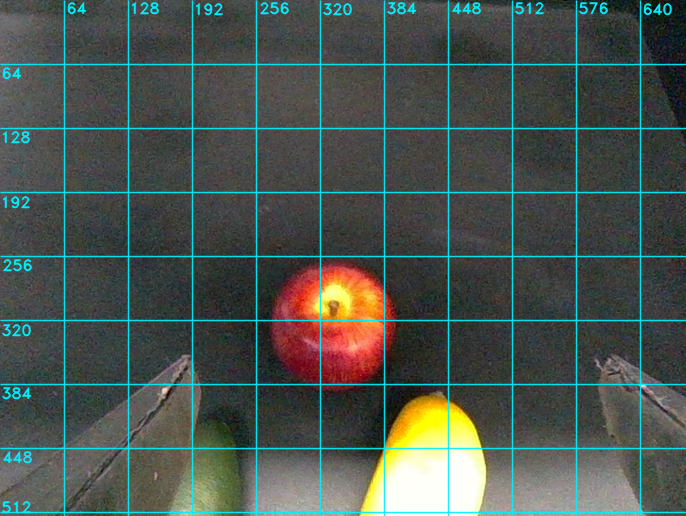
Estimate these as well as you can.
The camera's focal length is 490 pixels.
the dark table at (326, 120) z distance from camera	452 millimetres
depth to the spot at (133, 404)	85 millimetres
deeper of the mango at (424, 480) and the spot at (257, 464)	the spot at (257, 464)
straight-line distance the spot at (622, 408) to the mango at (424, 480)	183 millimetres
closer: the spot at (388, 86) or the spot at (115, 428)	the spot at (115, 428)
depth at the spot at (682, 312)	352 millimetres
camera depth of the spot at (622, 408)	90 millimetres
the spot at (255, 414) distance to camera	320 millimetres
